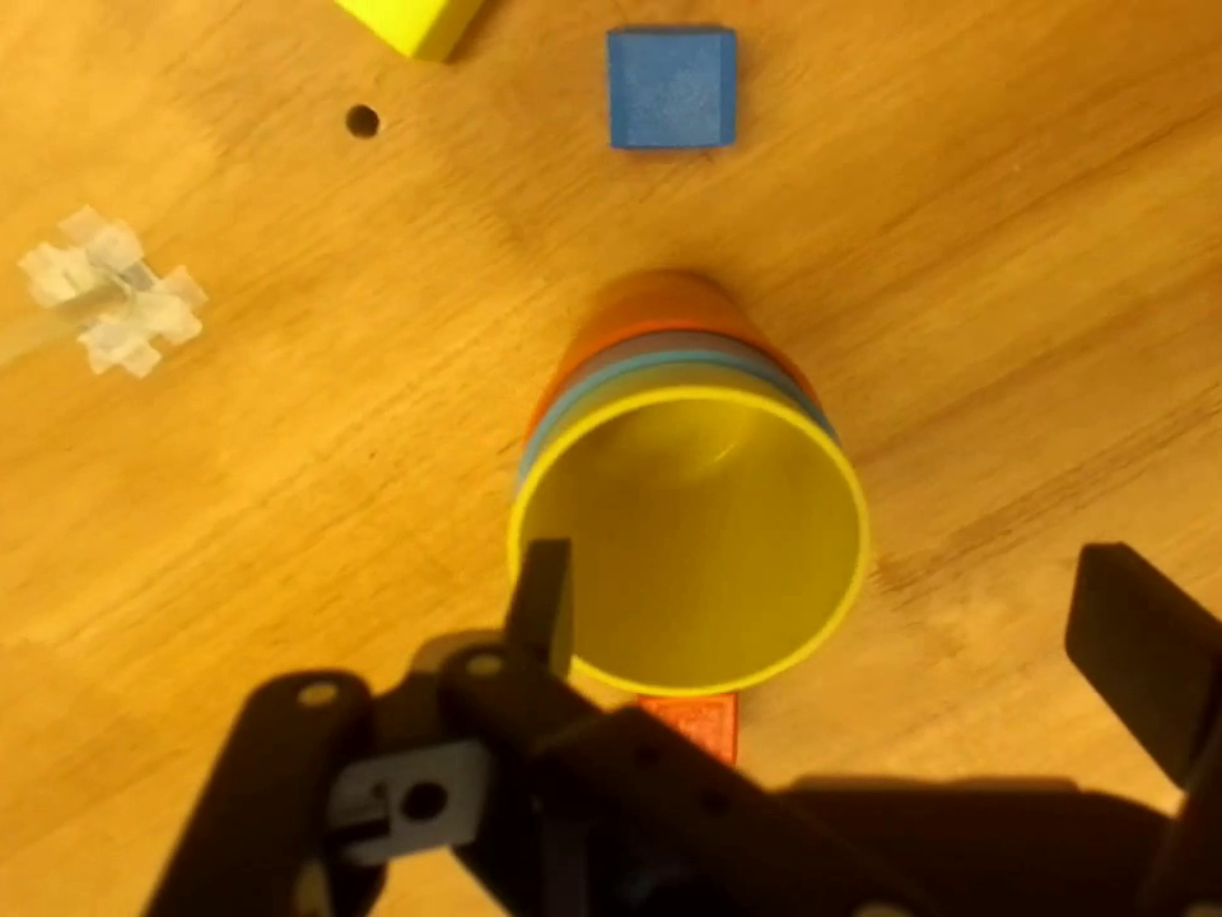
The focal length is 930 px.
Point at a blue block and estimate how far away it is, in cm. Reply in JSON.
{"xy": [670, 65], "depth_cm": 24.5}
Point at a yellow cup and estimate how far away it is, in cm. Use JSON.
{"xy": [749, 473], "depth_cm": 26.6}
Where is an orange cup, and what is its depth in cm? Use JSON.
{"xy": [665, 301], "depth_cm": 26.2}
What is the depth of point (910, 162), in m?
0.286
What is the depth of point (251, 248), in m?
0.293
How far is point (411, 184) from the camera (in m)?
0.286
